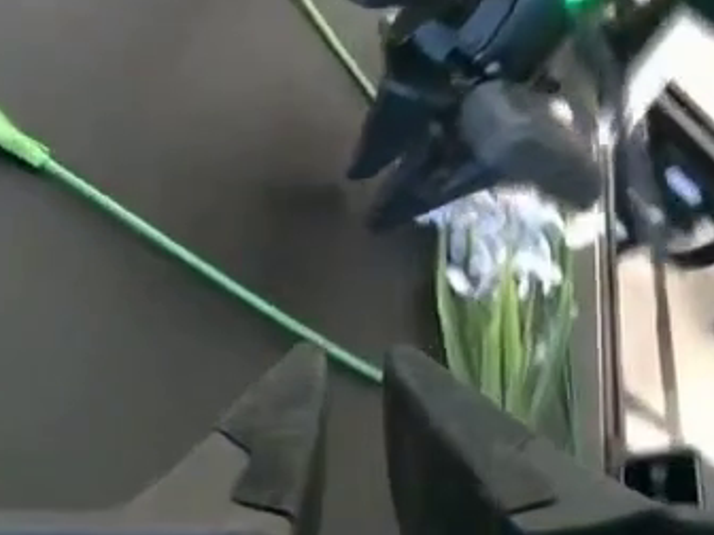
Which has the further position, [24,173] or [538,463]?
[24,173]

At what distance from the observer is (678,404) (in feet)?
7.567

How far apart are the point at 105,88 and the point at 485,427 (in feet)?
0.888

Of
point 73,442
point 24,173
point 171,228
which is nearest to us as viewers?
point 73,442

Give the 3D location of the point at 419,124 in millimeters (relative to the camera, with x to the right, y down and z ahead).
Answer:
(30, -71, 346)

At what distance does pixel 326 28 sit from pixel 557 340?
0.235m

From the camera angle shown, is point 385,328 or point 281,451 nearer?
point 281,451

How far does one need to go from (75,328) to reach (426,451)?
0.648ft

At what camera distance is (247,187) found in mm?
326

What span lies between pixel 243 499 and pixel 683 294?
112.67 inches

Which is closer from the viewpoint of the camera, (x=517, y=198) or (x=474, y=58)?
(x=474, y=58)

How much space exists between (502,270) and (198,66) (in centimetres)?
19.7

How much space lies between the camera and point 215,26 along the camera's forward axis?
357mm

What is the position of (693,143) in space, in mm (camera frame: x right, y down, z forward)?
(334, -124, 713)

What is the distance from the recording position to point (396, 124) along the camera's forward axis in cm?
34.7

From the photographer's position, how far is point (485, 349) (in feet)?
1.230

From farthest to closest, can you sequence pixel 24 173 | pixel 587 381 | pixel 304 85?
pixel 587 381
pixel 304 85
pixel 24 173

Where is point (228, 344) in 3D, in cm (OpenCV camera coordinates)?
(-5.4, 3.2, 28.5)

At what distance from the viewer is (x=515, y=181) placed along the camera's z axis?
0.803 ft

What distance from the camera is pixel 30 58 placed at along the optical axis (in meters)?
0.277

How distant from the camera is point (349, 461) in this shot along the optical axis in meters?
0.300

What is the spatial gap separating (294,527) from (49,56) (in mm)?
280

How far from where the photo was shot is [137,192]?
0.285 m
